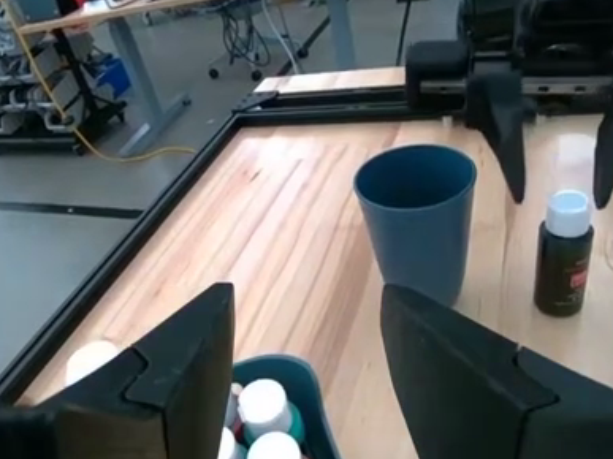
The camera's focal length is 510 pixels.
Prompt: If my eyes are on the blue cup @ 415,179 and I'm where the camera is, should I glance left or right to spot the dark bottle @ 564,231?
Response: right

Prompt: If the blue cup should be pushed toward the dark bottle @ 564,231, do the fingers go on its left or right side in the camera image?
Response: left

